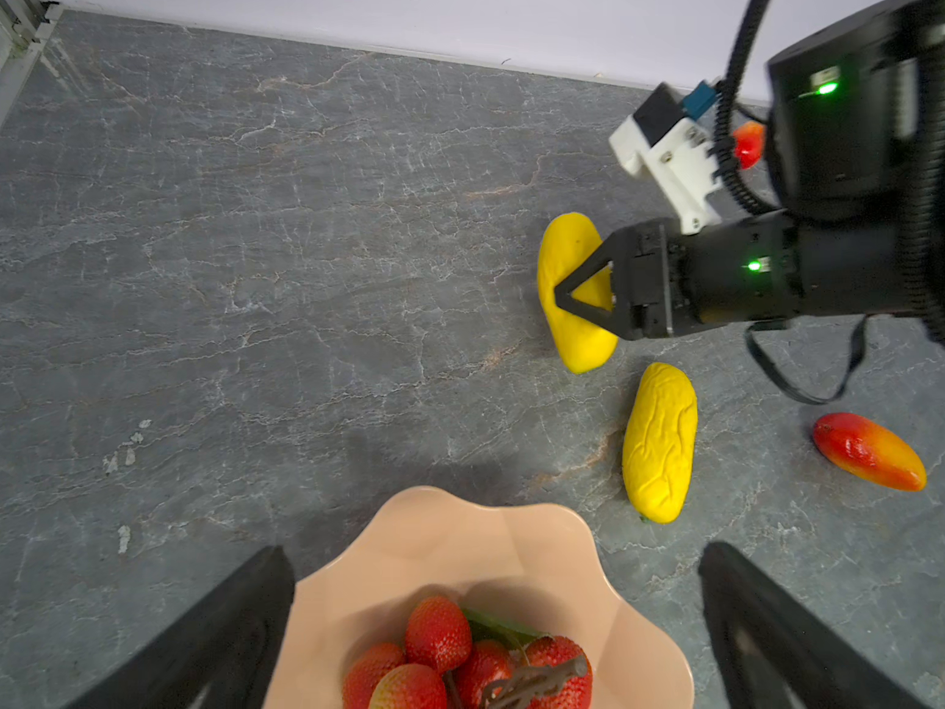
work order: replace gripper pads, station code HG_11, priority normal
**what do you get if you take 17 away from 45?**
you get 28.

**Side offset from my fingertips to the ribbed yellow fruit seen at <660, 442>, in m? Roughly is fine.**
0.13 m right to line up with the ribbed yellow fruit seen at <660, 442>.

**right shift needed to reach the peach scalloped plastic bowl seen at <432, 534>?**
no

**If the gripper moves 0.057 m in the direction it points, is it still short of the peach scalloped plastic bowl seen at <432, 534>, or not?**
yes

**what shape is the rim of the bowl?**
it's wavy, with scalloped edges.

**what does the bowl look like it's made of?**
smooth plastic, it seems

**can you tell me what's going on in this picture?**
a black robot arm is gripping a yellow fake-looking fruit over a grey surface, with more fruit lying around and a bowl of red fruit at the bottom.

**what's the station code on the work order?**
HG_11

